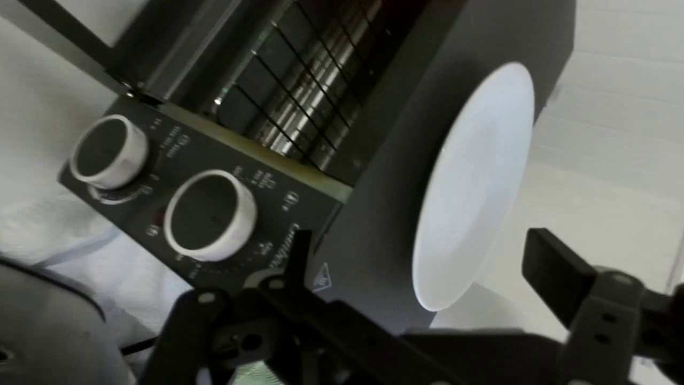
Operator: What is the Euclidean distance between pixel 620,123 and pixel 372,236, in centimeters? Reply in plain English.
Robot: About 95.1 cm apart.
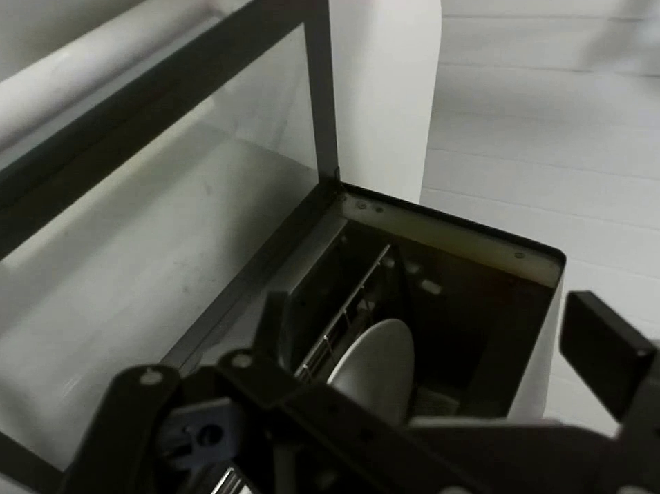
Operator: What is the Euclidean distance between pixel 207,153 and pixel 178,299, in centimeters? Reply in plain English.
Robot: About 9.4 cm apart.
